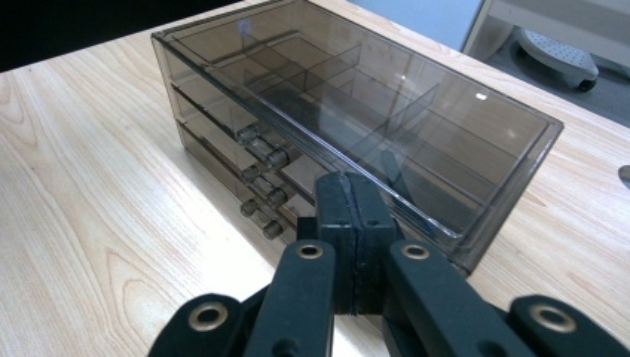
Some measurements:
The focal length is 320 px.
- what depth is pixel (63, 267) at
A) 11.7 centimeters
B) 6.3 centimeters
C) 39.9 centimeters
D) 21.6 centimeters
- D
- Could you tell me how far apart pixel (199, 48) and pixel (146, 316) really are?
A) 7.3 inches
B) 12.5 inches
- A
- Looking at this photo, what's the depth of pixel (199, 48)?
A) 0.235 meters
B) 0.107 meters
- A
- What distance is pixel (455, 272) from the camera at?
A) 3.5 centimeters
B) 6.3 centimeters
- B
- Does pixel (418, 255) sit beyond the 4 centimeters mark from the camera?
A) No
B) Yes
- B
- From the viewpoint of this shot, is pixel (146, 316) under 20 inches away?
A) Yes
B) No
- A
